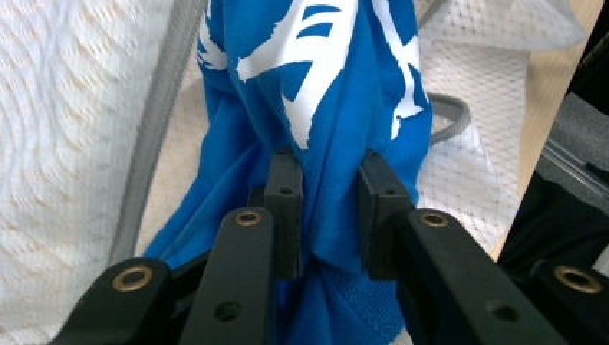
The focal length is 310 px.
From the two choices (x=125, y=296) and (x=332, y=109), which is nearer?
(x=125, y=296)

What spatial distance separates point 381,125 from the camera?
0.391ft

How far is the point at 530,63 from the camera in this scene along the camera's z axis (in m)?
0.227

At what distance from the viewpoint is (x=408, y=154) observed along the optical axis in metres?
0.124

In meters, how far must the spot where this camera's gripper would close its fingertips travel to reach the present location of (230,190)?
0.037

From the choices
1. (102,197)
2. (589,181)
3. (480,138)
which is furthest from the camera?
(589,181)

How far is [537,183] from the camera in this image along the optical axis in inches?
11.11

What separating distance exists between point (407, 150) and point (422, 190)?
0.152ft

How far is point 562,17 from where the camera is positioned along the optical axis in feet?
0.673

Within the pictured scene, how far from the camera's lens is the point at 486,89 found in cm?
20.4

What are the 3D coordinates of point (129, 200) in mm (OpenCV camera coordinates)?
(-76, 13, 136)

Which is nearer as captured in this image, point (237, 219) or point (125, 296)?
point (125, 296)

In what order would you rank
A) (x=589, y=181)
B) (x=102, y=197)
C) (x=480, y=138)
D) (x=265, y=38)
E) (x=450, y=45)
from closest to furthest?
(x=265, y=38)
(x=102, y=197)
(x=480, y=138)
(x=450, y=45)
(x=589, y=181)

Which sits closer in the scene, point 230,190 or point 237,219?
point 237,219

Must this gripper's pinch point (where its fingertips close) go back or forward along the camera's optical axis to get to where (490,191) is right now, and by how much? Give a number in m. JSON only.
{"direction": "forward", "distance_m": 0.057}

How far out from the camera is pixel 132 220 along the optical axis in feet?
0.442

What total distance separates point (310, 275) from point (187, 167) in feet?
0.251

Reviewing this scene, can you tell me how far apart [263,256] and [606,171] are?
4.891 feet

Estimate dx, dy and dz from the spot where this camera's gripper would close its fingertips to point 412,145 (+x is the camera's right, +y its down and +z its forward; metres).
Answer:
(0.034, -0.017, 0.013)

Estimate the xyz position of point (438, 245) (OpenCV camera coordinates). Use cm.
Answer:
(2.8, 1.5, 6.4)

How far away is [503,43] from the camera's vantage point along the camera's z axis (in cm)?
21.9

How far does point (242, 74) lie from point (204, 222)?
5.1cm

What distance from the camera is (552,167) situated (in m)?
1.066

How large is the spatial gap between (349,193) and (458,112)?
4.98 inches

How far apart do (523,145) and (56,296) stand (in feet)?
0.813

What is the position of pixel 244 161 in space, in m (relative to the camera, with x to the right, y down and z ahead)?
(-0.022, -0.004, 0.119)

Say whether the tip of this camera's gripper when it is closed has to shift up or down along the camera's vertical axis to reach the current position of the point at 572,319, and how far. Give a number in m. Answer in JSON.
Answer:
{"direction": "down", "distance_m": 0.018}
